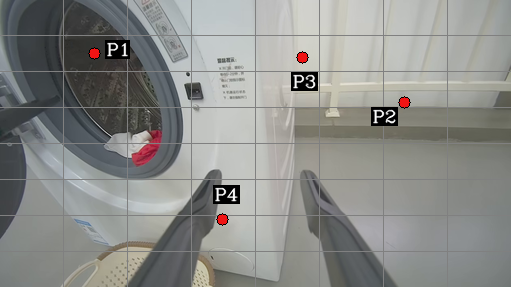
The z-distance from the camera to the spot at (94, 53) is 56.6 centimeters.
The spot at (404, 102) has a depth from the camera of 114.8 centimeters.
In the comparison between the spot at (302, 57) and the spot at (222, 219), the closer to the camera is the spot at (222, 219).
